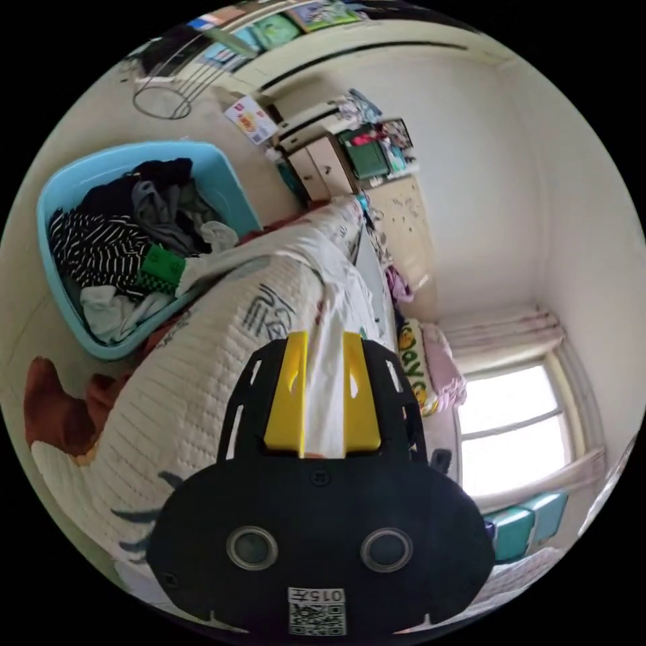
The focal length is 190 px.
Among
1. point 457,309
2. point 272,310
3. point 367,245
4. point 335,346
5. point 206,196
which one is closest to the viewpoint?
point 272,310

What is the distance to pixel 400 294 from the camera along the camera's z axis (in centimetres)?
188.9

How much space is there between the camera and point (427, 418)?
1635 millimetres

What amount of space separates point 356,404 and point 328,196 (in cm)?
158.8

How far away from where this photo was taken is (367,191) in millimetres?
1463

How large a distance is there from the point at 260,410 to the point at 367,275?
2.590ft

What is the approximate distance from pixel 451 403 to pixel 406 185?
2.08 m

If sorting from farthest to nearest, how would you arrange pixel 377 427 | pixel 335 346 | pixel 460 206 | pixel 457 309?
pixel 457 309 > pixel 460 206 > pixel 335 346 > pixel 377 427

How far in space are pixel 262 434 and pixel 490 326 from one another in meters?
2.87

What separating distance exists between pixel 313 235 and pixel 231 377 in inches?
14.18

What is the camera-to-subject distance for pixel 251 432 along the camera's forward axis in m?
0.06

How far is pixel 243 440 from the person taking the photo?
60mm

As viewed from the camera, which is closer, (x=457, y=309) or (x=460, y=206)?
(x=460, y=206)

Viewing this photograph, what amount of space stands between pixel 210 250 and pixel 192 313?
0.44 m

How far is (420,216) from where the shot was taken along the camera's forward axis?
1.61 m

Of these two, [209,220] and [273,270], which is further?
[209,220]

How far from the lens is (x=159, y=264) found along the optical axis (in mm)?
268

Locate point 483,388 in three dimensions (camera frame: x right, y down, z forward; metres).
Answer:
(1.919, 0.721, 1.734)

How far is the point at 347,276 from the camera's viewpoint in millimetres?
485

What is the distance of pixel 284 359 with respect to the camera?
0.315ft

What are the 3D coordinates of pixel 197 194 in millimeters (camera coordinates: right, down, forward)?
(-386, -407, 406)

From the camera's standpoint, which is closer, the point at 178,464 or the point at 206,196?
the point at 178,464

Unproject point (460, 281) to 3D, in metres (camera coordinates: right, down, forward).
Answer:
(1.739, -0.604, 2.006)
